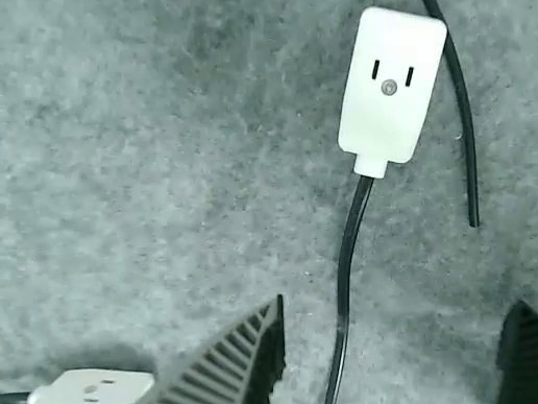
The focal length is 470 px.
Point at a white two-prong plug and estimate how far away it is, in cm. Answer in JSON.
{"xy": [399, 46], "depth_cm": 16.2}
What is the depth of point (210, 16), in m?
0.184
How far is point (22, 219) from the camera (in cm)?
21.7
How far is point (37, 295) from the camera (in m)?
0.228
